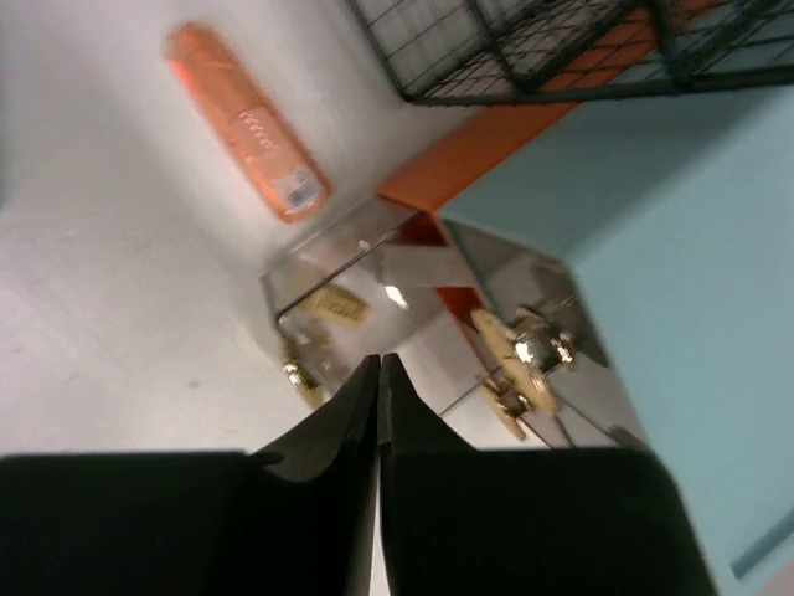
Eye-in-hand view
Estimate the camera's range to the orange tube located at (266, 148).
19.9 centimeters.
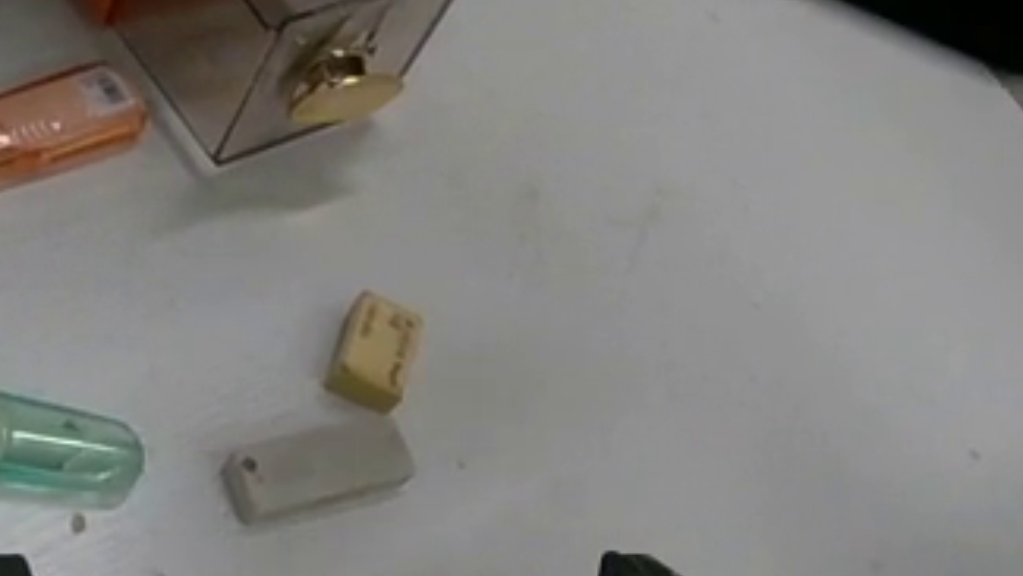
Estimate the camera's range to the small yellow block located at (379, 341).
38.2 centimeters.
